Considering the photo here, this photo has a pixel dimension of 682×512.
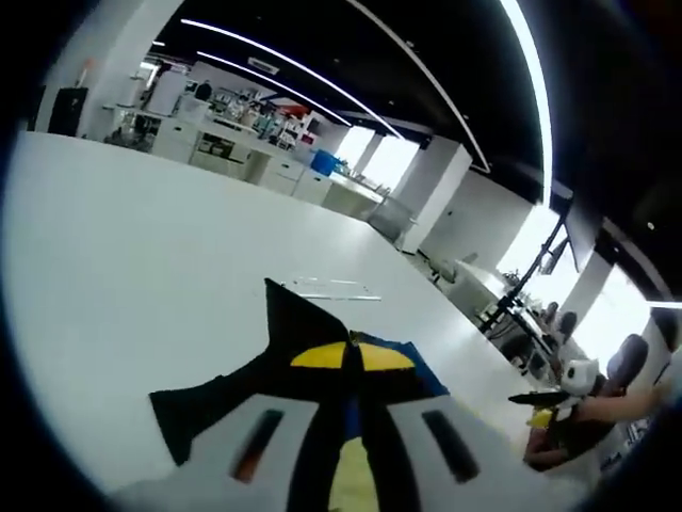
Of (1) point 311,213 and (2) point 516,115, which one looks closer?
(1) point 311,213

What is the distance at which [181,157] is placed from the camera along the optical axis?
1.47m

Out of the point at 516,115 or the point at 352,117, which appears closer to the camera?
the point at 516,115

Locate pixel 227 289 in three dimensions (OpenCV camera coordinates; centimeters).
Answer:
(-19.3, 6.3, 31.4)

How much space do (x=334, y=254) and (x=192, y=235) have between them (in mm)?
395

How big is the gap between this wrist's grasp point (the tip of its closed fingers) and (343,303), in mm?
343

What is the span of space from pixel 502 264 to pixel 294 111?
6.75 m

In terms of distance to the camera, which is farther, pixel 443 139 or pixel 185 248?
pixel 443 139

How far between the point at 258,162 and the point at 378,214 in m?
1.73

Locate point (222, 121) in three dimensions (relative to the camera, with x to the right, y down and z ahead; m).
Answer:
(-2.573, -2.581, 3.438)

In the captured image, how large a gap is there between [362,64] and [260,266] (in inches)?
177.45

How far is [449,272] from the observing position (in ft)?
10.13

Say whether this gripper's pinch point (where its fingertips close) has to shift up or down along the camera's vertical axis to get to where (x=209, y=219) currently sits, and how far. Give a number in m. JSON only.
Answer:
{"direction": "up", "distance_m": 0.121}

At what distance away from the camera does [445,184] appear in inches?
169.27

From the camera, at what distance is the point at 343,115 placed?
19.548 ft

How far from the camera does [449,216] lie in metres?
5.13

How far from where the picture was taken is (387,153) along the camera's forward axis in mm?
6028

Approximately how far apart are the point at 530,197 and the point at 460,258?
7.372 feet

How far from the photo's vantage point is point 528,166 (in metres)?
3.07

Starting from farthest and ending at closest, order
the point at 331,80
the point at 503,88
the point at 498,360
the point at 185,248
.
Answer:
the point at 331,80
the point at 503,88
the point at 498,360
the point at 185,248

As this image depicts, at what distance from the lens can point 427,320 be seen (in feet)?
1.95

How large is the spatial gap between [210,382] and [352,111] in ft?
23.46

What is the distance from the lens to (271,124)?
4.83m

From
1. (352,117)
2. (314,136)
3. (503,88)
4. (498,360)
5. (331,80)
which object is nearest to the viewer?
(498,360)

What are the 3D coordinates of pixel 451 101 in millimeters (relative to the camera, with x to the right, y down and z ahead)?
(1610, -2345, 2740)

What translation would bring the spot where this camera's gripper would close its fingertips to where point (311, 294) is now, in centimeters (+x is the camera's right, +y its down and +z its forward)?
(-7.2, 3.8, 30.3)

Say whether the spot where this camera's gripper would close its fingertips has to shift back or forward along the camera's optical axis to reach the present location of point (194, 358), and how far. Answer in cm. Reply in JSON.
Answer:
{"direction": "forward", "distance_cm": 6.3}
